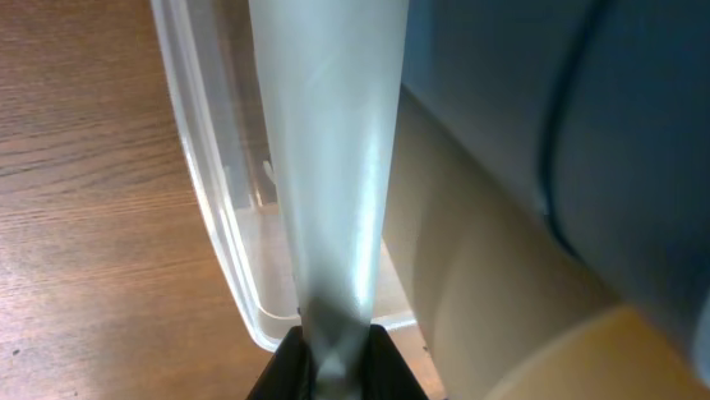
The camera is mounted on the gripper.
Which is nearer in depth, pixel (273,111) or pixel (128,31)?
pixel (273,111)
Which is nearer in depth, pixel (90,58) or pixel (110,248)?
pixel (90,58)
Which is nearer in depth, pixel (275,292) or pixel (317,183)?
pixel (317,183)
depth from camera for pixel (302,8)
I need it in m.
0.059
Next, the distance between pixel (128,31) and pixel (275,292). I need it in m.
0.140
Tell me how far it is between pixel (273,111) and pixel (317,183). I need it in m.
0.014
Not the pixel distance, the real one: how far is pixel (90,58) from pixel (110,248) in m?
0.112
